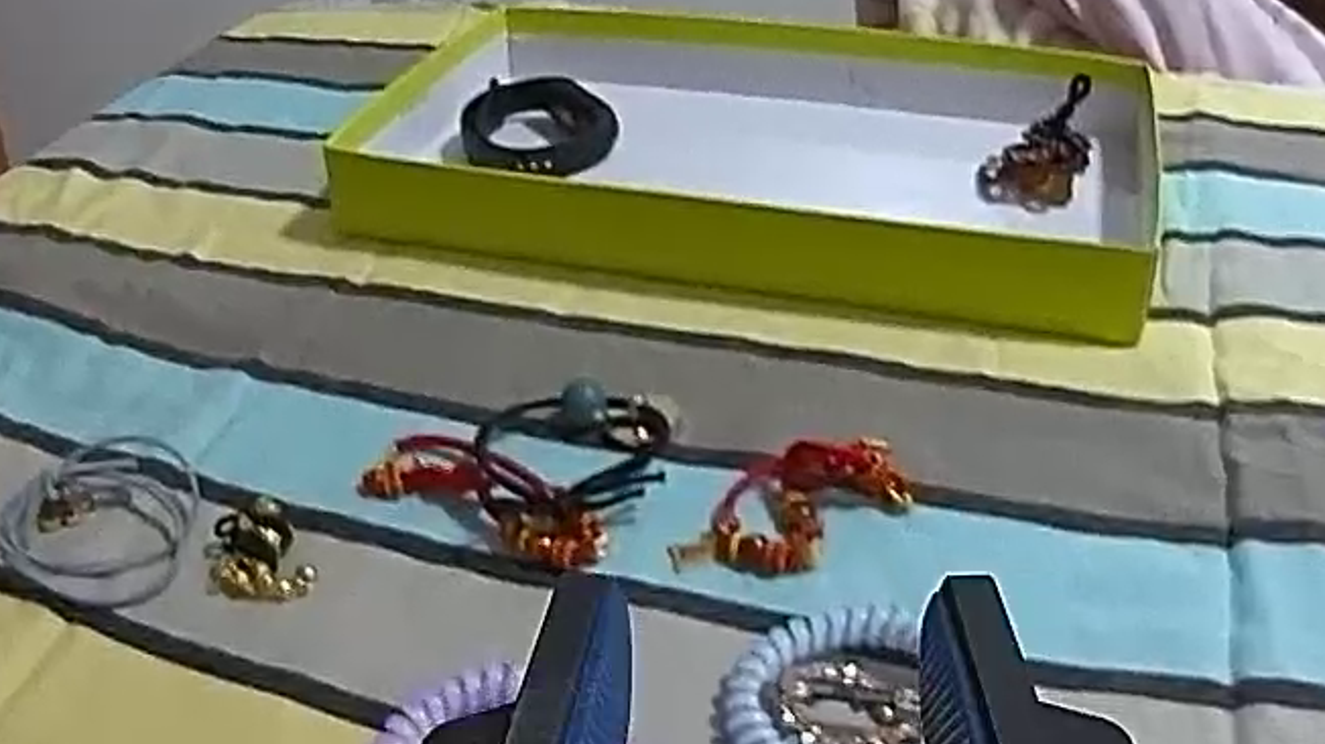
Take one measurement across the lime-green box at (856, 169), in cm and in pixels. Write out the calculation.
Actual size ≈ 29.5 cm
Edges: (356, 112), (1157, 204)
Size in the image = √((1157 − 356)² + (204 − 112)²) = 806 px
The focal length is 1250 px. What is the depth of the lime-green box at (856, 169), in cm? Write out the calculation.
Distance from the camera = focal length × actual size / size in the image = 1250 × 29.5 / 806 = 45.8 cm
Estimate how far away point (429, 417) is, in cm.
34.0
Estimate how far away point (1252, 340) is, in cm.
36.3
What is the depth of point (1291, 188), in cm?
44.5
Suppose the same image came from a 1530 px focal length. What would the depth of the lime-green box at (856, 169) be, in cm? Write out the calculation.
Distance from the camera = focal length × actual size / size in the image = 1530 × 29.5 / 806 = 56.0 cm
